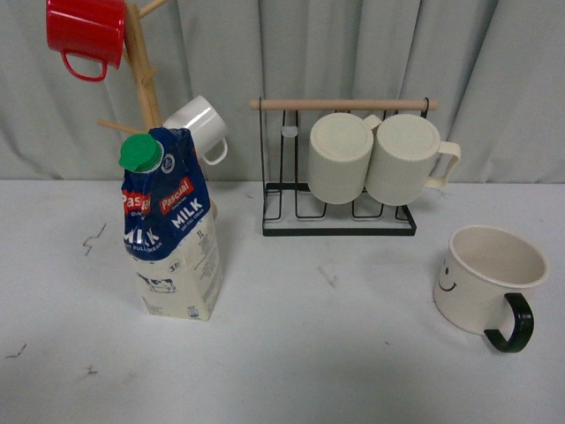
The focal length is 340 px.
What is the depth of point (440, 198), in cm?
58.6
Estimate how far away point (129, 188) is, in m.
0.290
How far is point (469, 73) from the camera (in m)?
0.502
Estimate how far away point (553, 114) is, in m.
0.541
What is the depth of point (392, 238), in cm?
51.0
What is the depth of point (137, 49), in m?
0.394
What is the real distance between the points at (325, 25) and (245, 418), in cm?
47.0
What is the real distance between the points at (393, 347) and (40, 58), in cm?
57.3
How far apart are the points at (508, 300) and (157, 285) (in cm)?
33.8
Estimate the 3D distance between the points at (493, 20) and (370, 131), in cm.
23.2
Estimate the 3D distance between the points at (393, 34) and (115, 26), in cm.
33.8
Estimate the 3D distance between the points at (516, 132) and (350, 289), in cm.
36.8
